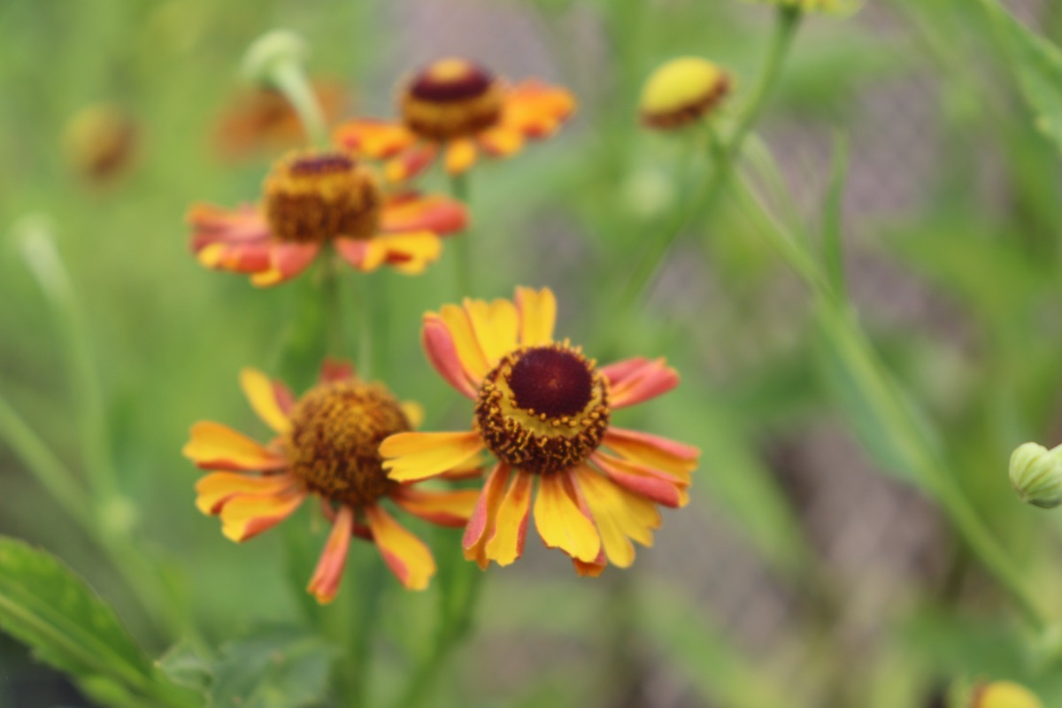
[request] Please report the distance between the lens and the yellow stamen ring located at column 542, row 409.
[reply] roughly 23.7 cm
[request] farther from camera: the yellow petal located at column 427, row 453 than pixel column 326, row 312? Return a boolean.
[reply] false
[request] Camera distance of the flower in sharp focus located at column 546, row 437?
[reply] roughly 24.0 cm
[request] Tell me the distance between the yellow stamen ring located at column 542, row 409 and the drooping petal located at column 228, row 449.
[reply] roughly 5.1 cm
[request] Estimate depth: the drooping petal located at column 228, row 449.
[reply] roughly 25.1 cm
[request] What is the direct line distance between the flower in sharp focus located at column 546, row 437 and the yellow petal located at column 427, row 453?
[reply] roughly 1.8 cm
